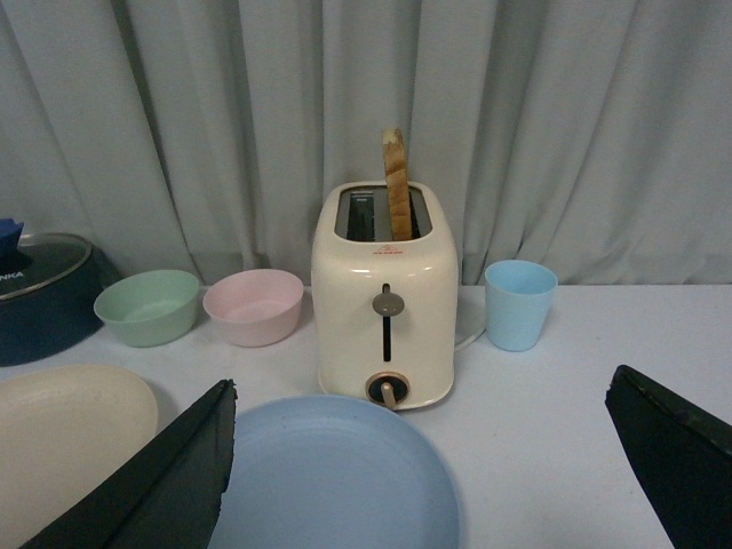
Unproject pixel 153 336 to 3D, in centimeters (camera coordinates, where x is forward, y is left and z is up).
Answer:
(52.2, 24.5, -6.5)

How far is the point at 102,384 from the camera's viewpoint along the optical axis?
1.481 ft

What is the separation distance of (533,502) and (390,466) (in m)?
0.114

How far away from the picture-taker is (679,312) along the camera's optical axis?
57.0 centimetres

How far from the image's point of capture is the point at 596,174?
0.524 meters

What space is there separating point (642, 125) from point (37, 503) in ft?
2.219

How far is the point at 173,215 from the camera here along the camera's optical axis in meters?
0.574

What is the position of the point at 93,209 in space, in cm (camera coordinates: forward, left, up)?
(55.8, 33.8, 8.7)

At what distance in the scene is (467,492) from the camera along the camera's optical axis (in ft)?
1.188

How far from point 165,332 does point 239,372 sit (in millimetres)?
108

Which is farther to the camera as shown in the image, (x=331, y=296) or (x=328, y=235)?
(x=328, y=235)

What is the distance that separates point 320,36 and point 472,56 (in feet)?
0.501

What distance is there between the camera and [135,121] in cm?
50.0

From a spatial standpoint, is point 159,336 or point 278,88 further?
point 159,336

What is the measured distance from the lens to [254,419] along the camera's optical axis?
0.402 metres

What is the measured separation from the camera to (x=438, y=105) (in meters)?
0.474

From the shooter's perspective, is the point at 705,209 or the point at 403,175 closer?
the point at 403,175

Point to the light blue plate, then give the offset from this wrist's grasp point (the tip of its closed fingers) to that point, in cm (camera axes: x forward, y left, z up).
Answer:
(332, 475), offset (27.0, 3.6, -13.7)
